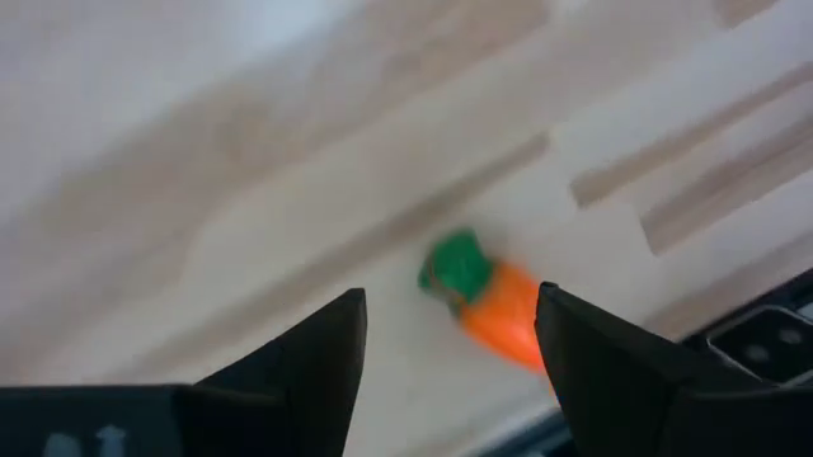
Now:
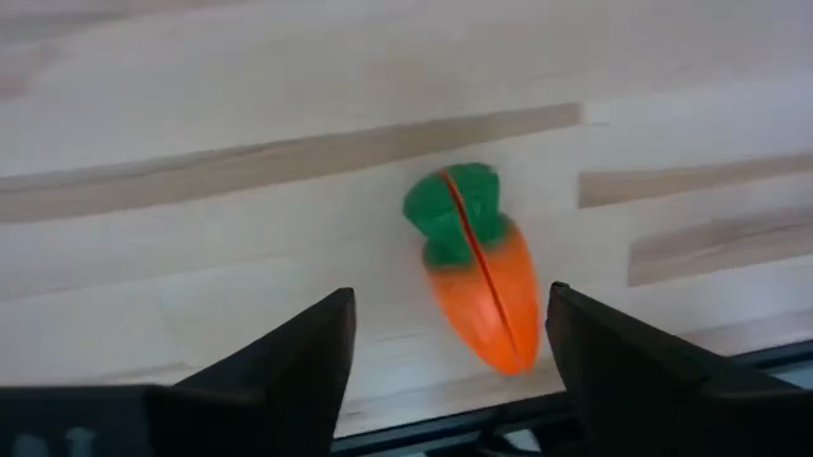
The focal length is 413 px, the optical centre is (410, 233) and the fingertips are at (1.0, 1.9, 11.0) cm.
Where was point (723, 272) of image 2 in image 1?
[734, 213]
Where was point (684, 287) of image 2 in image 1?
[702, 240]
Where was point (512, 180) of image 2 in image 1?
[515, 212]
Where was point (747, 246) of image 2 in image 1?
[747, 183]
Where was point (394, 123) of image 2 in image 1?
[402, 208]
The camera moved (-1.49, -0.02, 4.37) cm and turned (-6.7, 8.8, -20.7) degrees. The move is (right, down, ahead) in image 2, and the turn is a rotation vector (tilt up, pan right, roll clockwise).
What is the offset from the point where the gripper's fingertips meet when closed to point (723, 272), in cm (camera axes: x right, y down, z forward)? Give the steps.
Match in image 1: (734, 213)
Lens distortion: small
With the camera's turn undone = (734, 213) rotated by (6.7, -8.8, 20.7) degrees = (638, 264)
Shift in x = 638 - 723 = -85 px
Pixels from centre = 638 - 410 = 228 px
Depth = (focal length · move right - pixels from centre · move ahead) / shift = (413 · (-1.49) - 228 · 4.37) / (-85) = (-615.37 - 996.36) / (-85) = -1611.73 / (-85) = 19.0 cm
Right of the camera ≈ 14.6 cm
Down from the camera ≈ 1.8 cm
Offset = (right, down, depth) - fingertips = (14.6, 1.8, 19.0) - (1.0, 1.9, 11.0) = (13.6, -0.1, 8.0) cm
Is that point where the fingertips would close? no
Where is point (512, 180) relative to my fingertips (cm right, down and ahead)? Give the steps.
Match in image 1: (515, 212)
Lens distortion: small
With the camera's turn undone = (515, 212) rotated by (6.7, -8.8, 20.7) degrees = (460, 192)
Shift in x = 460 - 512 = -52 px
Pixels from centre = 460 - 410 = 50 px
Depth = (focal length · move right - pixels from centre · move ahead) / shift = (413 · (-1.49) - 50 · 4.37) / (-52) = (-615.37 - 218.5) / (-52) = -833.87 / (-52) = 16.0 cm
Right of the camera = (x - centre x) · depth / focal length = (512 - 410) · 16.0 / 413 = 4.0 cm
Down from the camera = (y - centre y) · depth / focal length = (180 - 233) · 16.0 / 413 = -2.1 cm
Offset = (right, down, depth) - fingertips = (4.0, -2.1, 16.0) - (1.0, 1.9, 11.0) = (3.0, -4.0, 5.0) cm
Is that point where the fingertips would close? no
